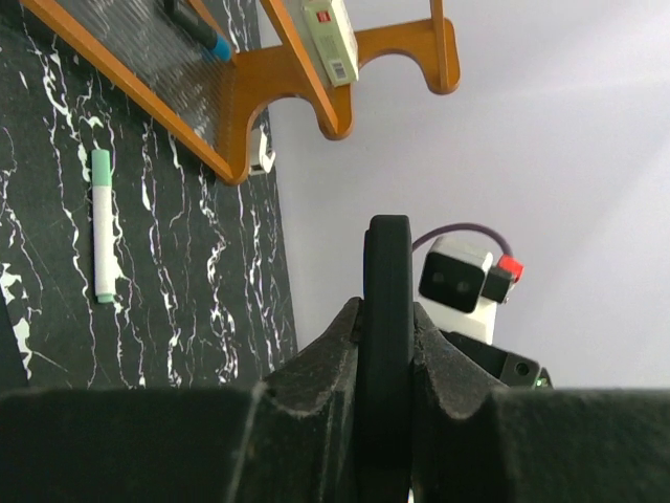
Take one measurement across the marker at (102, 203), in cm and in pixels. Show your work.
Real size ≈ 12.2 cm
Edge pixels: (101, 149), (105, 302)
Apparent size = sqrt((105 - 101)^2 + (302 - 149)^2) = 153 px
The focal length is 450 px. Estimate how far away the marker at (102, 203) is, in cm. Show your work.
Distance from the camera = focal length * real size / apparent size = 450 * 12.2 / 153 = 35.9 cm
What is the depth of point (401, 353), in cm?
10.0
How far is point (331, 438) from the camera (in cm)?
6.1
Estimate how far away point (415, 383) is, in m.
0.090
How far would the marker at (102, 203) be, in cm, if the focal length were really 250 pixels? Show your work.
Distance from the camera = focal length * real size / apparent size = 250 * 12.2 / 153 = 19.9 cm
